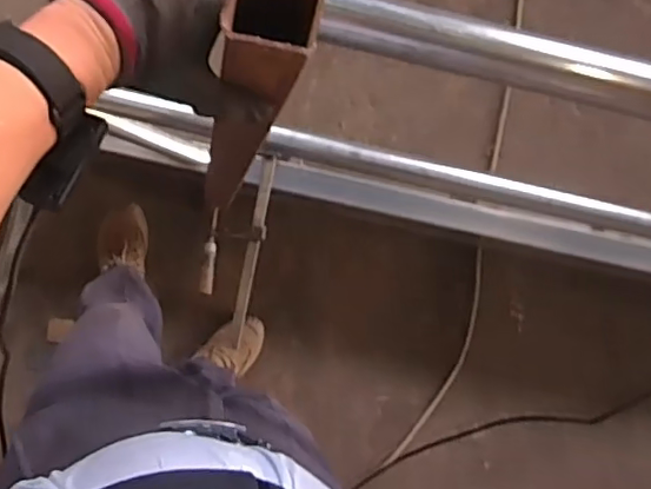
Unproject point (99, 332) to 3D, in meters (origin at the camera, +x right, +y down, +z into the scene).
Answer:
(-0.274, 0.108, 0.776)

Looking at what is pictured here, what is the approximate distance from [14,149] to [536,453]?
4.343 feet

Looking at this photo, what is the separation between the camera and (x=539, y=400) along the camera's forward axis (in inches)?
56.55

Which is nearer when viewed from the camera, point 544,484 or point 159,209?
point 159,209

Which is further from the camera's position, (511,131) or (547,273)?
(511,131)

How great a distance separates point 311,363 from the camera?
54.73 inches

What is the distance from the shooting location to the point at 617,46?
1.56 metres

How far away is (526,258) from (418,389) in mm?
354

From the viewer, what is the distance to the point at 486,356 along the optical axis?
1441 mm

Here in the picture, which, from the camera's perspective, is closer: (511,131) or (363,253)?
(363,253)

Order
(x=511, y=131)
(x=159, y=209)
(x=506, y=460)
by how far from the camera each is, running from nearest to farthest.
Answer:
1. (x=159, y=209)
2. (x=506, y=460)
3. (x=511, y=131)

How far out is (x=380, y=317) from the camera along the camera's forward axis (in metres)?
1.43

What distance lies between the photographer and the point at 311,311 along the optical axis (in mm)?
1404

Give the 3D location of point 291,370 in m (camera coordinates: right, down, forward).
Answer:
(-0.073, 0.263, 1.381)

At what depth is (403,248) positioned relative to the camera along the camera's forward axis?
4.716 feet

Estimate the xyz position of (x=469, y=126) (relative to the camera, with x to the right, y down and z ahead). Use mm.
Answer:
(296, -247, 1438)

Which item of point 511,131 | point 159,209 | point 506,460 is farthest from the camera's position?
point 511,131

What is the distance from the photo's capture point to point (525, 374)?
144.8 centimetres

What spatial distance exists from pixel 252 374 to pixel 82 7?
41.84 inches

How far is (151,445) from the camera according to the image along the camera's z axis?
0.41 m

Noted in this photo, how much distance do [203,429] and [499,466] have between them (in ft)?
3.55

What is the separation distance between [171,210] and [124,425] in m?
0.77

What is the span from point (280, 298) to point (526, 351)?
0.53 meters
